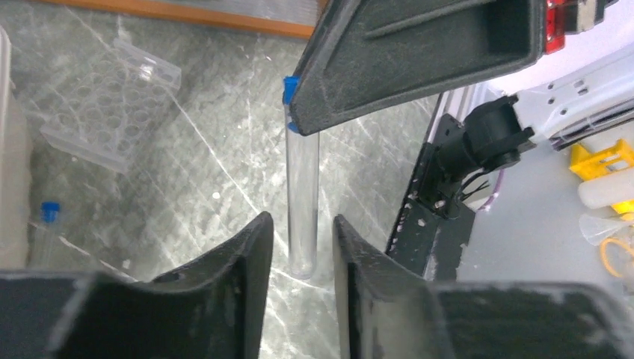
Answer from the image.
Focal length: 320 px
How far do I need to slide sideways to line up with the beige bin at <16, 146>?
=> left by 25.7 cm
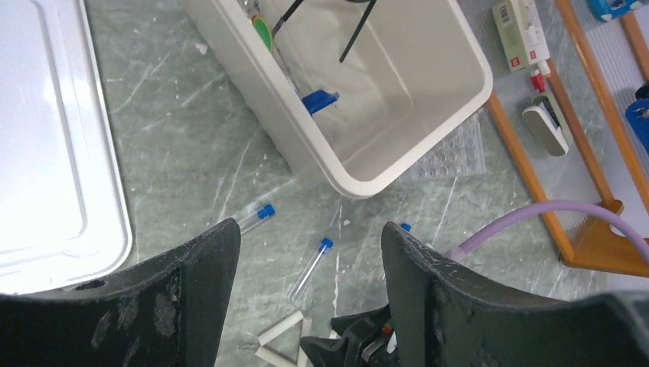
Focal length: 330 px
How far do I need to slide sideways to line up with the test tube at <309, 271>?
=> left by 1.1 cm
